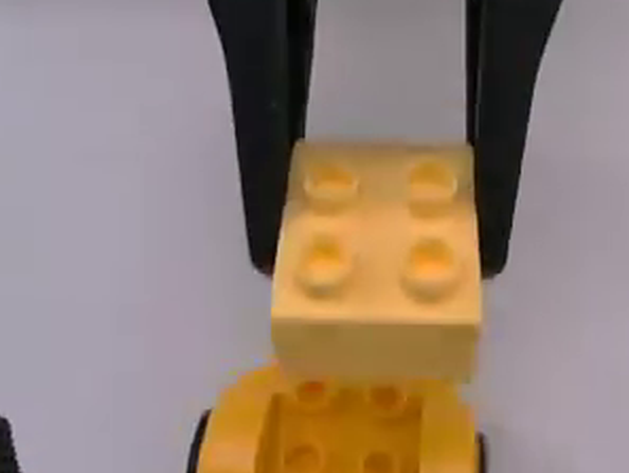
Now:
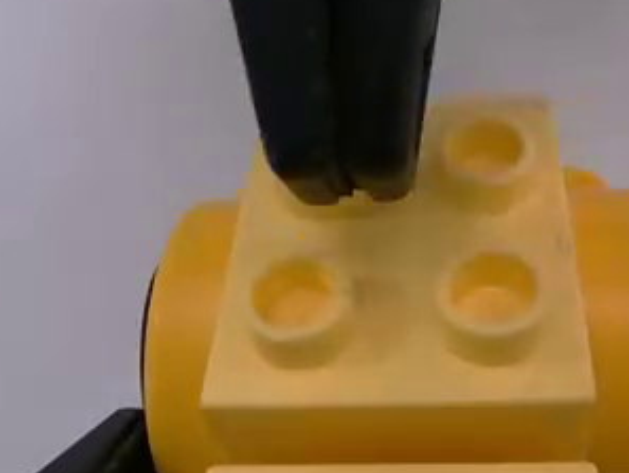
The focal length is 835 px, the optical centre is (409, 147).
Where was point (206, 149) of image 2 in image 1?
[194, 336]
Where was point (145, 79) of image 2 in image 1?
[152, 273]
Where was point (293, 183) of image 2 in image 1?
on the gripper
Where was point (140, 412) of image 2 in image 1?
on the gripper
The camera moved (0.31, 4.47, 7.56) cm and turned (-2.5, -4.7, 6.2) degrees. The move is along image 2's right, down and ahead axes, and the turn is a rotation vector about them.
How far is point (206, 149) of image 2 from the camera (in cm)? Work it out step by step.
Same point in image 1: (194, 336)
Lens distortion: small
With the camera's turn undone = (194, 336) rotated by (2.5, 4.7, -6.2) degrees = (286, 313)
Parallax in y = 313 - 149 = 164 px
Pixels from centre = 313 - 147 = 166 px
Depth = (focal length * move down - pixels from centre * move ahead) / parallax = (835 * 4.47 - 166 * 7.56) / 164 = (3732.45 - 1254.96) / 164 = 2477.49 / 164 = 15.1 cm
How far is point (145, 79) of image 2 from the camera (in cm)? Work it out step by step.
Same point in image 1: (152, 273)
Lens distortion: small
With the camera's turn undone = (152, 273) rotated by (2.5, 4.7, -6.2) degrees = (239, 256)
Parallax in y = 256 - 79 = 177 px
Pixels from centre = 256 - 147 = 109 px
Depth = (focal length * move down - pixels from centre * move ahead) / parallax = (835 * 4.47 - 109 * 7.56) / 177 = (3732.45 - 824.04) / 177 = 2908.41 / 177 = 16.4 cm
